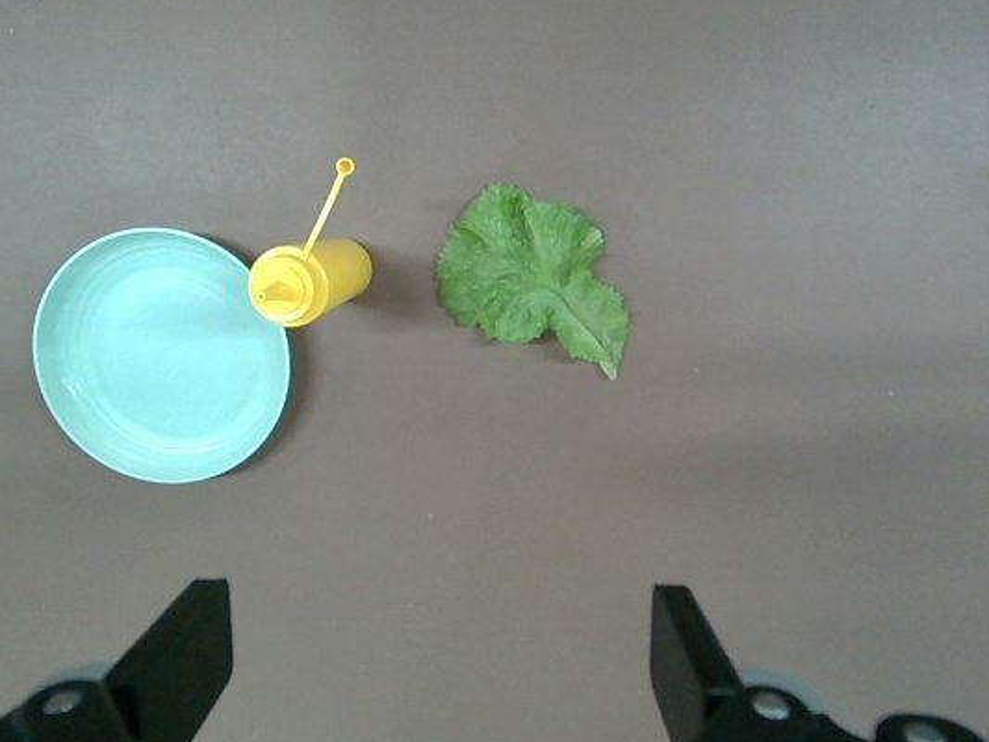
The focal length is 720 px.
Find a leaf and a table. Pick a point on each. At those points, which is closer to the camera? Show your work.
Leaf: at (533, 277), depth ≈ 54.5 cm
Table: at (438, 633), depth ≈ 60.5 cm
Depths: 54.5 < 60.5
Closer to the camera: leaf
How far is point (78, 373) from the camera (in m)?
0.564
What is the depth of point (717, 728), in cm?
10.0
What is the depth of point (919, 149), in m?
0.533
